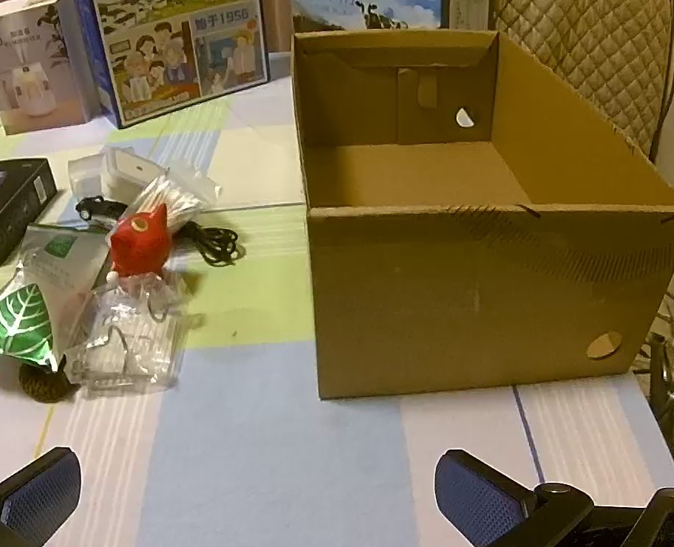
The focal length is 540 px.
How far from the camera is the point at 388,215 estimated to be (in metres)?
0.24

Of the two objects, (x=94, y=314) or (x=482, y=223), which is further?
(x=94, y=314)

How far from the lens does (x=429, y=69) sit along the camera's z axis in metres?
0.52

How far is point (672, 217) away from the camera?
0.25 metres

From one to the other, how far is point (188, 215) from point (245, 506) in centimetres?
24.2

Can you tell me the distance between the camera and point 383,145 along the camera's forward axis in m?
0.57

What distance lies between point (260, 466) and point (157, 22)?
0.54 metres

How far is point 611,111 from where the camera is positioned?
855mm

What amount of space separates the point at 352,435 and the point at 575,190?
0.25 m

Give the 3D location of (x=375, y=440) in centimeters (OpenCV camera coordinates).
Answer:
(2.3, 9.3, 30.0)

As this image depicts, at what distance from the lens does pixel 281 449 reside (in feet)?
0.97

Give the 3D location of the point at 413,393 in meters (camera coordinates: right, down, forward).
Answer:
(0.046, 0.070, 0.322)

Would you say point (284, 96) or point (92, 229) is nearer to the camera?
point (92, 229)

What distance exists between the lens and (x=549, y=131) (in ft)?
1.42

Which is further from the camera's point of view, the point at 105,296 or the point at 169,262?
the point at 169,262

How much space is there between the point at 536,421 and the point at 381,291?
130mm

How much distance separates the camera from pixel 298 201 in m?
0.50

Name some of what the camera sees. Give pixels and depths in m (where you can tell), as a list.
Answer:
- open brown cardboard box [488, 260]: 0.263 m
- coiled black cable [216, 242]
